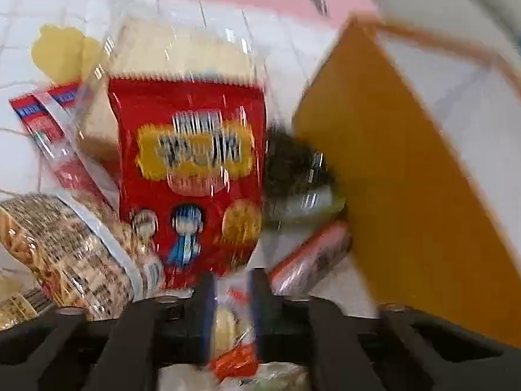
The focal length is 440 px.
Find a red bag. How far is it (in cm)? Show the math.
Position in the image: (190, 139)
Endpoints: (180, 288), (188, 80)
Span in the image = √((188 − 180)² + (288 − 80)²) = 208 px
Physical span ≈ 11.5 cm
Distance from the camera = focal length × physical span / span in the image = 440 × 11.5 / 208 = 24.3 cm
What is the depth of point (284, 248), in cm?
29.1
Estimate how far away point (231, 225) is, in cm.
24.5
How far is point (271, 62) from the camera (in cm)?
42.3
